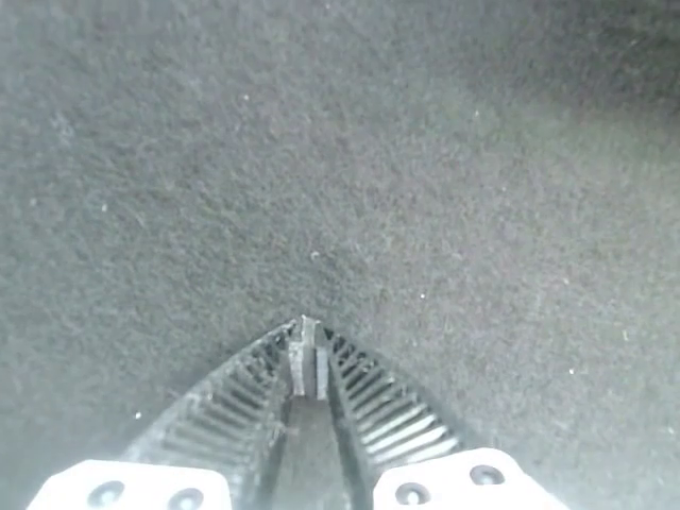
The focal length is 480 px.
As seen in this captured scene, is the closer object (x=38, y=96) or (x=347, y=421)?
(x=347, y=421)

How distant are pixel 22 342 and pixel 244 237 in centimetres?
6.1

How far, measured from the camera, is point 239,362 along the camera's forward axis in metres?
0.104

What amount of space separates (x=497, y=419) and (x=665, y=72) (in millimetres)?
105

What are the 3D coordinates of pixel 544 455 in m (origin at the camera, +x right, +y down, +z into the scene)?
(0.059, 0.059, 0.137)

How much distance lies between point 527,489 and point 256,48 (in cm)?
10.8

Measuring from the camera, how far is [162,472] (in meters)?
0.073

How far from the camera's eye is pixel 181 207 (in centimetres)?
12.1

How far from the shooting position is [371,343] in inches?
5.09

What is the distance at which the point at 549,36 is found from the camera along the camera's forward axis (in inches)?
4.97

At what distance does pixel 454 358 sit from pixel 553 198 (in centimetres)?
5.1

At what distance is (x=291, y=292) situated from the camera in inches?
4.97

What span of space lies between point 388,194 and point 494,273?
0.119ft

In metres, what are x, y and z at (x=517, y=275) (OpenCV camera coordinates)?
(0.050, 0.008, 0.132)

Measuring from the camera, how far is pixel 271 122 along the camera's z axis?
0.398ft

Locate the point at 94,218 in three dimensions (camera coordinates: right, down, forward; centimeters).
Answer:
(-5.9, -0.7, 12.0)

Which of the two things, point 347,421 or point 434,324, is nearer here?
point 347,421

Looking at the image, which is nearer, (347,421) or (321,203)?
(347,421)

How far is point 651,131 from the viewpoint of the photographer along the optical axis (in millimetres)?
131

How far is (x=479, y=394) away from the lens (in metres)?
0.134

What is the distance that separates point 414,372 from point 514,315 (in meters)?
0.032
